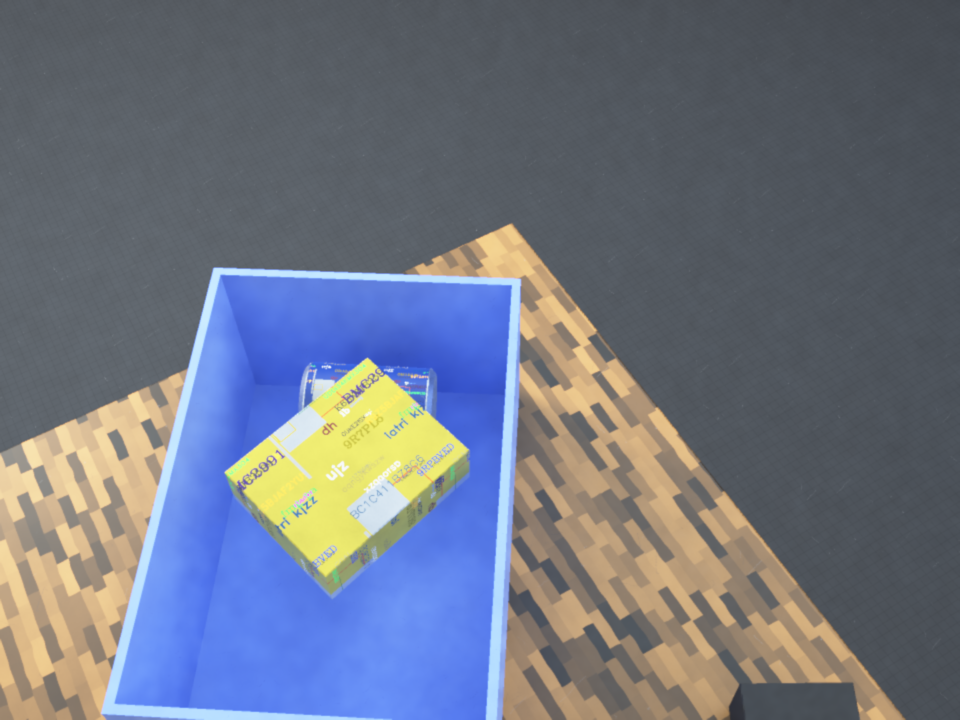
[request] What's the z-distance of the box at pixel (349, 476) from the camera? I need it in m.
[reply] 0.854 meters
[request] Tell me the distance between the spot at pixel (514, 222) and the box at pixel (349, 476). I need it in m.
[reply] 1.496 meters
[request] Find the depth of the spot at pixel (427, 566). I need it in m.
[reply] 0.993 meters
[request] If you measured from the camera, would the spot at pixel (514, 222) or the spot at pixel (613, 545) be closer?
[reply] The spot at pixel (613, 545)
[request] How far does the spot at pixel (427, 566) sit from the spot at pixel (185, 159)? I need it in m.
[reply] 1.648 meters
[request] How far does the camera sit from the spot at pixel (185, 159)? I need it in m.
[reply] 2.416 meters
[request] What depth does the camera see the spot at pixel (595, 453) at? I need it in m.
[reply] 1.058 meters
